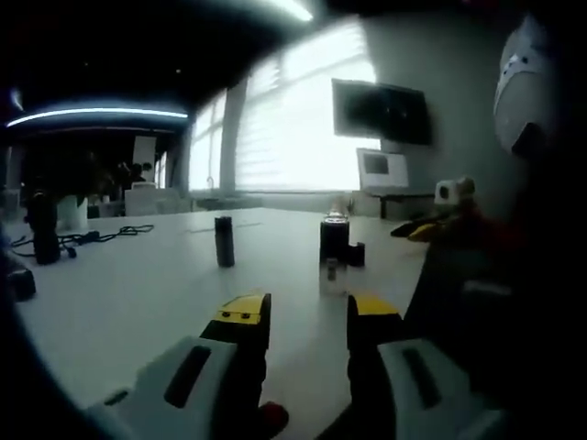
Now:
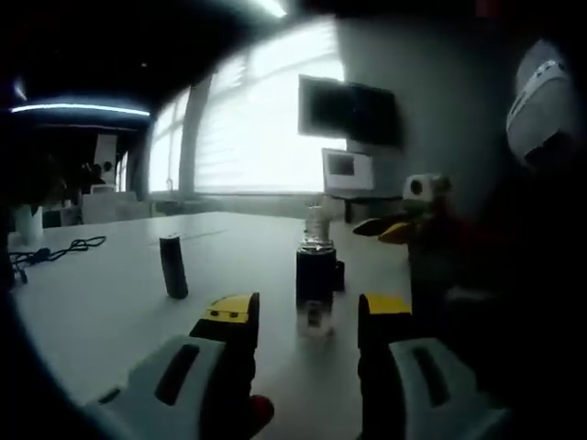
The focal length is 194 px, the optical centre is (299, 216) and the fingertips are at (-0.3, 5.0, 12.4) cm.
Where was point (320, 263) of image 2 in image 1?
[339, 236]
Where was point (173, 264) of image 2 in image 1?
[225, 239]
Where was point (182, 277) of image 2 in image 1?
[231, 250]
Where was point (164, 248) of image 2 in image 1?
[218, 226]
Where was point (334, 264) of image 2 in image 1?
[348, 239]
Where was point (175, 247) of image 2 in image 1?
[228, 224]
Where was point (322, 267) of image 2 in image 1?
[340, 239]
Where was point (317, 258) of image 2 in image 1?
[334, 230]
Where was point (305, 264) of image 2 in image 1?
[327, 237]
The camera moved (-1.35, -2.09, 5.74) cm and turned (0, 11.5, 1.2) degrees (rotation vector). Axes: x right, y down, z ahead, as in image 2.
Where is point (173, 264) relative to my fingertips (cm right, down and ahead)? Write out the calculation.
In image 1: (225, 239)
Lens distortion: too large to triangulate
Depth: about 21.0 cm
Right of the camera: about -16.4 cm
Down from the camera: about 6.3 cm
Offset = (right, down, depth) - fingertips = (-16.4, 6.3, 21.0) - (-0.3, 5.0, 12.4) = (-16.1, 1.3, 8.6) cm
Between the fingers? no
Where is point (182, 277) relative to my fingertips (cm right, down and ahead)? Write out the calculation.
In image 1: (231, 250)
Lens distortion: too large to triangulate
Depth: about 22.2 cm
Right of the camera: about -16.1 cm
Down from the camera: about 8.4 cm
Offset = (right, down, depth) - fingertips = (-16.1, 8.4, 22.2) - (-0.3, 5.0, 12.4) = (-15.8, 3.4, 9.8) cm
Between the fingers? no
